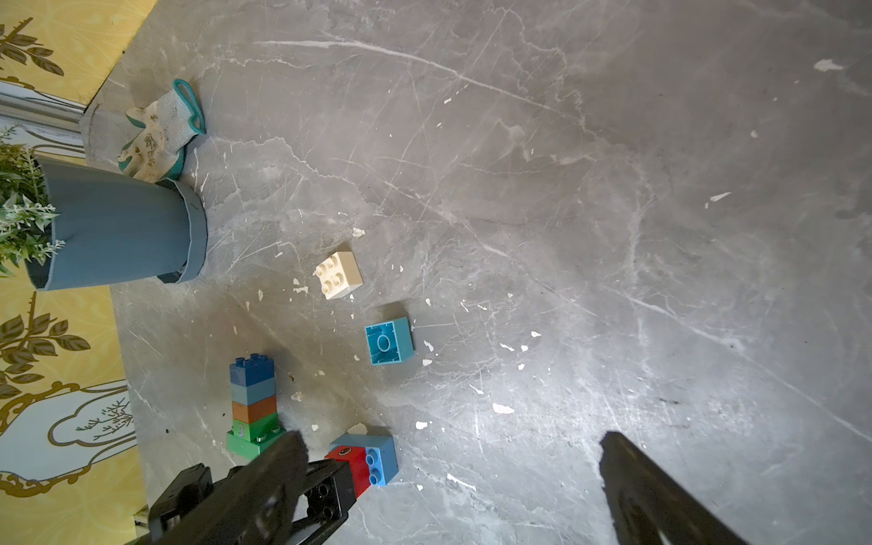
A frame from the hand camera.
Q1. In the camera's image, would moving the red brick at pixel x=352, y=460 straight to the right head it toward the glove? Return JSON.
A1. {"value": "no"}

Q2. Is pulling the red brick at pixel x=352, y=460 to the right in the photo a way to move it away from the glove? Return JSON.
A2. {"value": "yes"}

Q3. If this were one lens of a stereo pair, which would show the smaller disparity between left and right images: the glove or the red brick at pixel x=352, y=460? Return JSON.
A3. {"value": "the glove"}

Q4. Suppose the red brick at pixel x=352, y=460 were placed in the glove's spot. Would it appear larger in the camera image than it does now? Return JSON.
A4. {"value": "no"}

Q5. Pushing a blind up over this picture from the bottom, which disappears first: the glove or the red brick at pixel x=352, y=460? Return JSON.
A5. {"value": "the red brick"}

